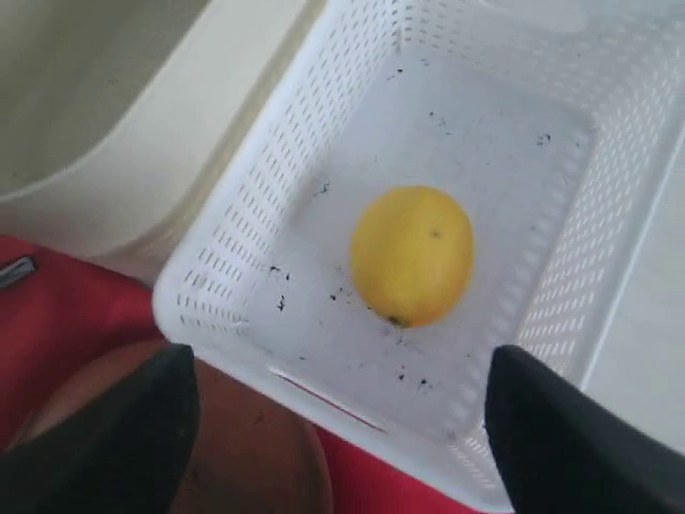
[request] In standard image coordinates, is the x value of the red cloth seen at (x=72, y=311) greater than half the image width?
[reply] no
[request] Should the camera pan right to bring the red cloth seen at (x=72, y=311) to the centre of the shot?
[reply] no
